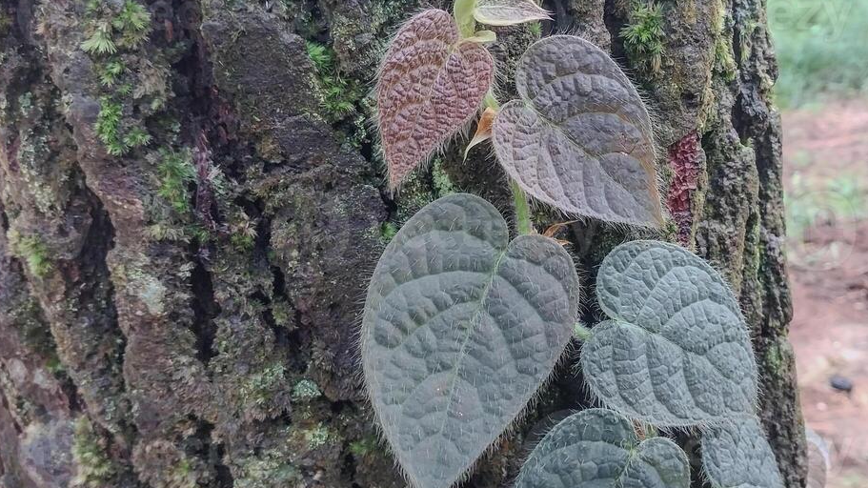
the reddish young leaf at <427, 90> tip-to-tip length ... 6 centimeters.
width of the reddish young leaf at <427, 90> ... 3 centimeters.
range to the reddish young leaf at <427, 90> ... 34 centimeters.
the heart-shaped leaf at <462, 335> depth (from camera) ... 34 centimeters.
